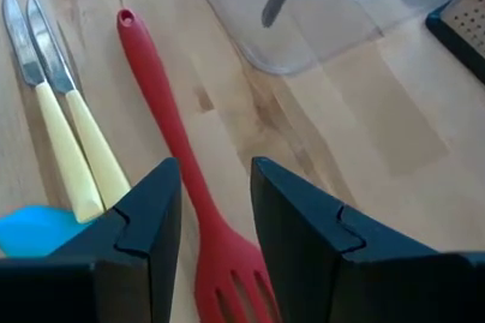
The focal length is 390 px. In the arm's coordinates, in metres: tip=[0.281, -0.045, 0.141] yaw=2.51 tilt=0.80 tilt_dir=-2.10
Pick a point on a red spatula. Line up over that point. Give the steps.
Red spatula: pixel (232, 286)
Going straight down, the gripper lands at: (229, 240)
Error right in the image ≈ 0.000 m
Error up in the image ≈ -0.026 m
Image right, in the arm's axes = (cos(yaw), sin(yaw)) = (cos(2.51), sin(2.51)) = (-0.807, 0.590)
Image up, in the arm's axes = (-sin(yaw), cos(yaw)) = (-0.590, -0.807)
Move = error right × image right + error up × image up = 0.000 × (-0.807, 0.590) + (-0.026) × (-0.590, -0.807) = (0.015, 0.021) m
Target = tip + move = (0.281, -0.045) + (0.015, 0.021) = (0.296, -0.024) m
Length of the move = √(0.015² + 0.021²) = 0.026 m
Lined up to begin with (within 0.02 m)? 0.026 ≥ 0.02, so no
